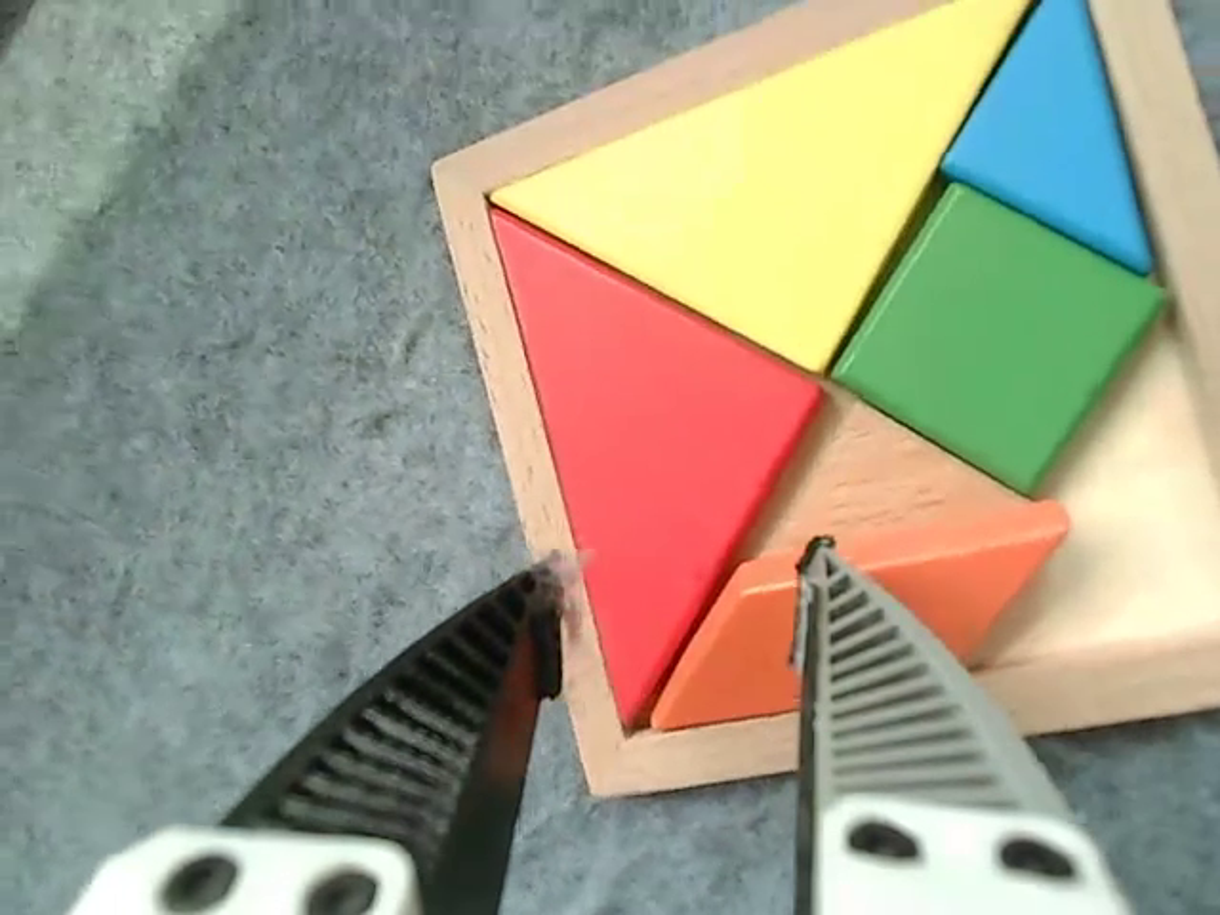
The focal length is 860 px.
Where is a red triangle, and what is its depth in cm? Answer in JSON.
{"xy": [658, 439], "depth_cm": 15.1}
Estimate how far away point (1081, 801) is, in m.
0.140
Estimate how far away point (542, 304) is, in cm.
15.7
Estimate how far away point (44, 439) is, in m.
0.207
